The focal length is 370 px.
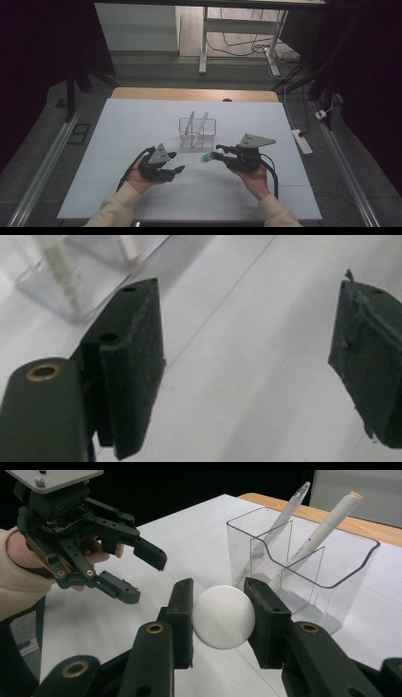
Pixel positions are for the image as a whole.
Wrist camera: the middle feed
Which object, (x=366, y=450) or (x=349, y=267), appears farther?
(x=349, y=267)

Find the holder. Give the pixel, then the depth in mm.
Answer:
[72,242], 183 mm

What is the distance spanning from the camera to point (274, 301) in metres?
0.198

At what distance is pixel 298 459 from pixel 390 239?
144mm

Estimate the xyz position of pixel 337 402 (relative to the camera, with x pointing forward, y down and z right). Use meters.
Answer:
(0.166, 0.025, 0.062)

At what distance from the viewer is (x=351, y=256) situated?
0.685ft

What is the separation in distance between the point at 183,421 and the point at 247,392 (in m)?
0.033

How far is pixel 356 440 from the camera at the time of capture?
15.7 cm

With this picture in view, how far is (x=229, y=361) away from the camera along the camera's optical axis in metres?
0.183

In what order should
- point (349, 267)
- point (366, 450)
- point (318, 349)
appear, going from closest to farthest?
1. point (366, 450)
2. point (318, 349)
3. point (349, 267)

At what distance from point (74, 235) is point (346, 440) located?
0.507 feet

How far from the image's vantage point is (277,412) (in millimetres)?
167

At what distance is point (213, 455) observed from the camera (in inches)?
6.32

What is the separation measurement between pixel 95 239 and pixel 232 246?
0.260 ft

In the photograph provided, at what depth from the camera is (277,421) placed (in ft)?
0.541

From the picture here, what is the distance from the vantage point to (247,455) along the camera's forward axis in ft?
0.521

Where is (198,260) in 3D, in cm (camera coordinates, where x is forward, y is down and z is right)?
(21.9, -5.2, -0.1)

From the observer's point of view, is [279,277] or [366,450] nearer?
[366,450]
